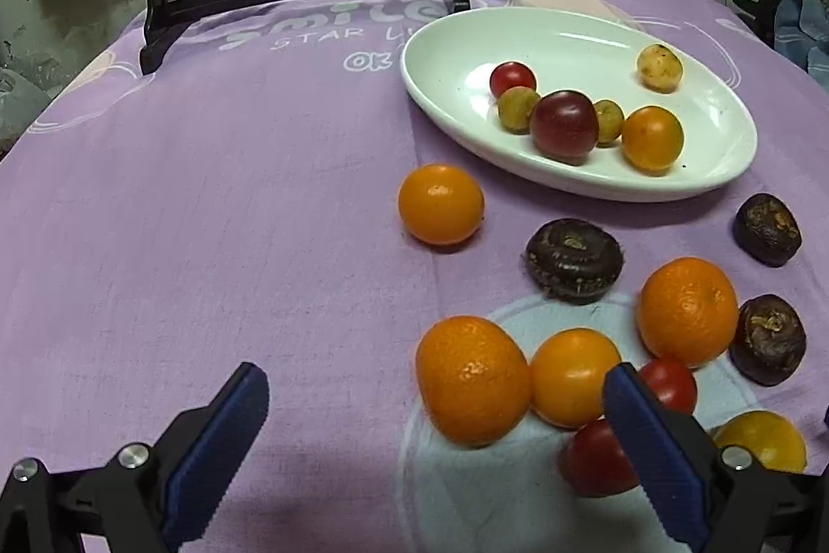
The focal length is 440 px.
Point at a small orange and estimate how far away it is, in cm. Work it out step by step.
Location: (441, 203)
Edge pixels: (397, 206), (484, 206)
Size in pixels = 484 - 397 = 87 px
Physical size ≈ 3.9 cm
Distance = focal length × physical size / size in pixels = 440 × 3.9 / 87 = 19.7 cm
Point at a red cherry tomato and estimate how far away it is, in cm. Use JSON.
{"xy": [513, 79], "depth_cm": 26.2}
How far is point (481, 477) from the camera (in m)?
0.137
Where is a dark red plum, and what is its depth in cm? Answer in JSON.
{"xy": [562, 127], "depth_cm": 22.1}
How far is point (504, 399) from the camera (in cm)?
12.5
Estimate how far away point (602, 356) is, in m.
0.138
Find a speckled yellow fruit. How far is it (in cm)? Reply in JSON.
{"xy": [659, 67], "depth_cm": 29.2}
